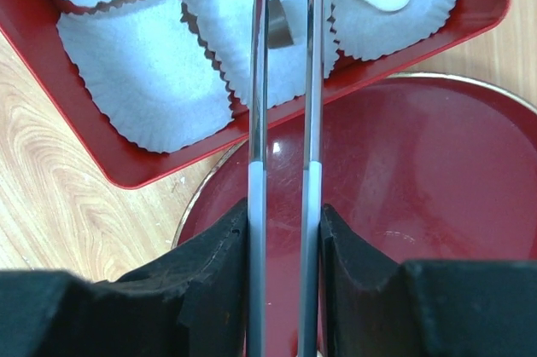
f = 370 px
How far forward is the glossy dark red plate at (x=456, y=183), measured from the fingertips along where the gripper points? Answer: About 7.3 cm
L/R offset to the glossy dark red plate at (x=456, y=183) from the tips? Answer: Right 11.6 cm
